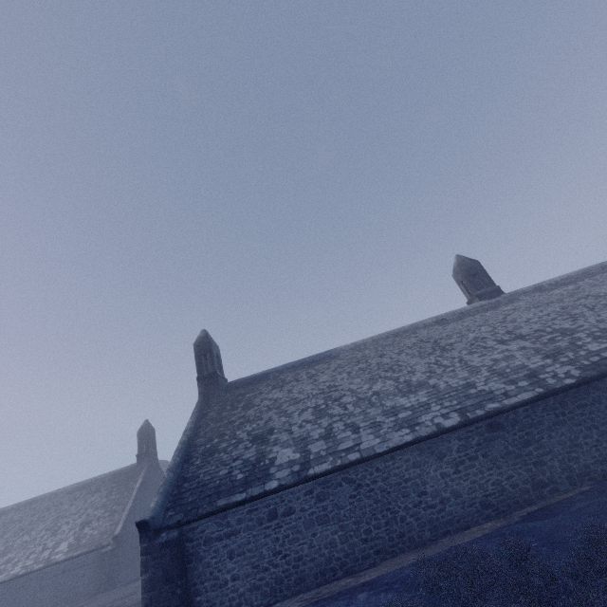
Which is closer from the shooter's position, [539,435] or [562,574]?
[562,574]

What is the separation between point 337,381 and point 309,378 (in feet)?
5.77

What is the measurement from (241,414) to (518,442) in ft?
38.0

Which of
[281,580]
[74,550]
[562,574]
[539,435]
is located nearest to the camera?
[562,574]

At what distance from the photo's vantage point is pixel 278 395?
15914mm

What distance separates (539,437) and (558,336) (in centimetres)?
605

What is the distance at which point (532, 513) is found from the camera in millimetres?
9094

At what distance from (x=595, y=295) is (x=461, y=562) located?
58.2 feet

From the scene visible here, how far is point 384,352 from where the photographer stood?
1739 centimetres

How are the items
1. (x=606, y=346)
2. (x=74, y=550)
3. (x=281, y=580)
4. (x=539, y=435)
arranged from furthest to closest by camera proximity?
(x=74, y=550)
(x=606, y=346)
(x=539, y=435)
(x=281, y=580)

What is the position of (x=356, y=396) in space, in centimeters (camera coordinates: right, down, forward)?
(243, 431, 1401)

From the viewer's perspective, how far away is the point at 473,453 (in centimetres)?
1055

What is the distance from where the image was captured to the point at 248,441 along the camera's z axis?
43.1ft

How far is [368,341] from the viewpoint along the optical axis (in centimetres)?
1930

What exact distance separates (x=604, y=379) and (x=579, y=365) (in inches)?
33.2

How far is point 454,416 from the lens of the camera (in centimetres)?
1122

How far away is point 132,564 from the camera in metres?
24.3

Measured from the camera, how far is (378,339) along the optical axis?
19.3m

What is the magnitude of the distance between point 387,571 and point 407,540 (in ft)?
4.56

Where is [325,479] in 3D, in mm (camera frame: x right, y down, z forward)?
(777, 6137, 10586)

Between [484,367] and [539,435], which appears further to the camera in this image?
[484,367]

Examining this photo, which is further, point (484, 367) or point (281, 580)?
point (484, 367)

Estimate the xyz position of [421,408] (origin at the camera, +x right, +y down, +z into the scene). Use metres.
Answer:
(4.72, 4.19, 12.13)
